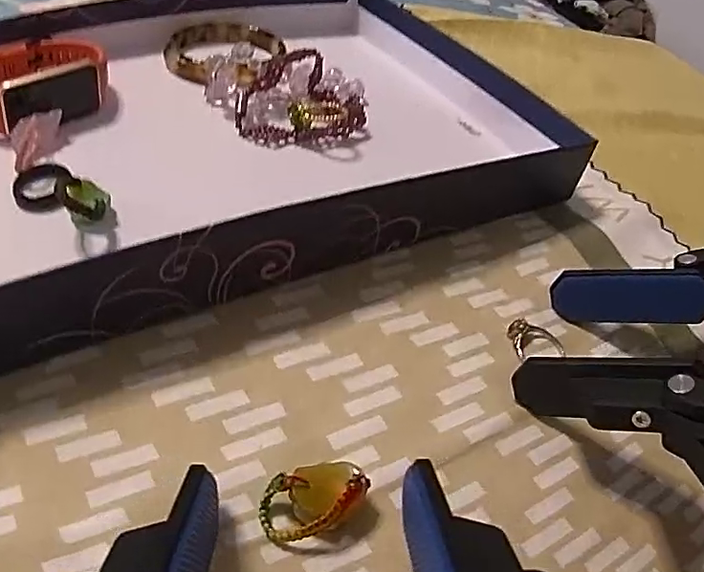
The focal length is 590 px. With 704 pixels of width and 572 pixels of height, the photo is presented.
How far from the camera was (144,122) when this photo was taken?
22.8cm

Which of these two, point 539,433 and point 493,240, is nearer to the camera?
point 539,433

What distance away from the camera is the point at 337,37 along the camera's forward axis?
1.084 ft

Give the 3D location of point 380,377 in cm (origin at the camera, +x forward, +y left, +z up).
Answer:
(16.2, -0.8, -2.5)

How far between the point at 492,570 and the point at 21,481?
105 millimetres

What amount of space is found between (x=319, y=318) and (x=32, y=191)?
11.3cm

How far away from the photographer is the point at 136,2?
0.26 m

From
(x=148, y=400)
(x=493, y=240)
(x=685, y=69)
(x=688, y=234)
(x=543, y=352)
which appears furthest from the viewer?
(x=685, y=69)

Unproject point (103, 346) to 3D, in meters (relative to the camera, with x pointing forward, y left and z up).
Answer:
(0.149, 0.067, -0.016)

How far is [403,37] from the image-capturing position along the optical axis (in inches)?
12.27

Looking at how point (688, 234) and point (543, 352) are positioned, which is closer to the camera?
point (543, 352)

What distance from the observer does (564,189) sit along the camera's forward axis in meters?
0.24

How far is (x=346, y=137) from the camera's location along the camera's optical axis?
24.6 centimetres

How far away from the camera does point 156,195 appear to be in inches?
7.72

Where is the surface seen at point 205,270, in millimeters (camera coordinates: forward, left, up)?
(153, 39, 4)

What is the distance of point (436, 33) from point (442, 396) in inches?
8.35

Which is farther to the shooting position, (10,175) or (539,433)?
(10,175)

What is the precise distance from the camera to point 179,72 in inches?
10.13

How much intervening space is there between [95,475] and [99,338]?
40 mm

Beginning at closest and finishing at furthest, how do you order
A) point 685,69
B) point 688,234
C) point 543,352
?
point 543,352 → point 688,234 → point 685,69

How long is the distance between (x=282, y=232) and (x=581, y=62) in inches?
13.81

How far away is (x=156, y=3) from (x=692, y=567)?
328mm

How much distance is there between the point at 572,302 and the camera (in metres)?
0.19
